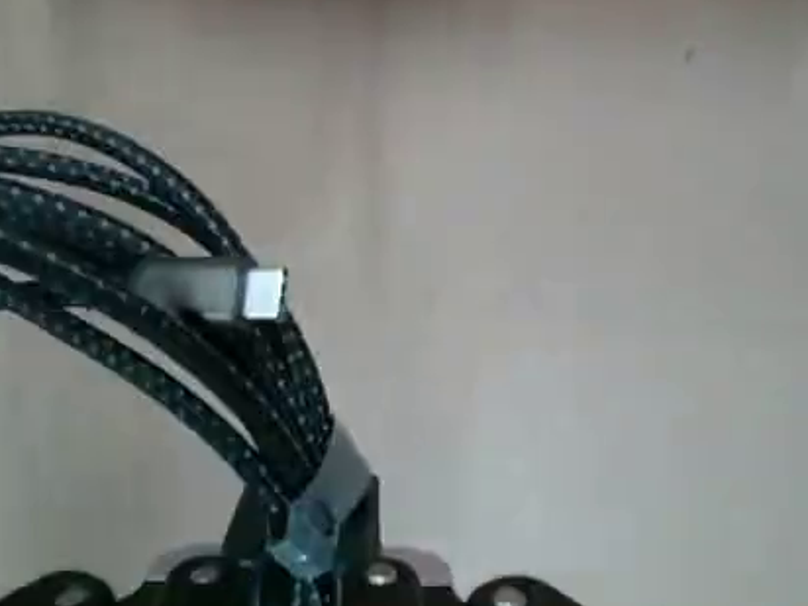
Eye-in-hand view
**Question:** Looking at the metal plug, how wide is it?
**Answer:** 1.2 cm

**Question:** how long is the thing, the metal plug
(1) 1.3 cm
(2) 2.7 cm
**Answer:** 2

